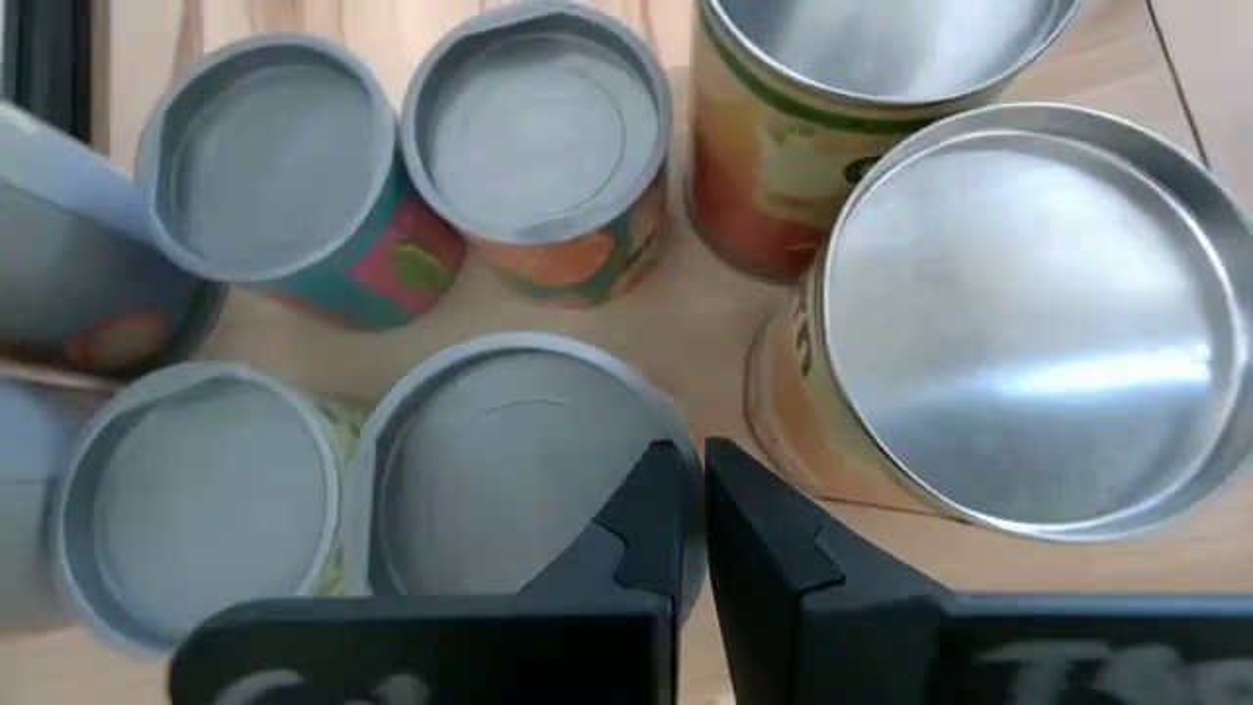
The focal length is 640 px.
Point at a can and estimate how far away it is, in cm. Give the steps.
Location: (537, 116)
Edges: (462, 234), (651, 55)
Size in pixels = sqrt((651 - 462)^2 + (234 - 55)^2) = 260 px
Physical size ≈ 6.2 cm
Depth = focal length * physical size / size in pixels = 640 * 6.2 / 260 = 15.3 cm
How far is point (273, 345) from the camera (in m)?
0.201
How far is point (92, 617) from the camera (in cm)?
13.1
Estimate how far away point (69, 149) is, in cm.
15.6
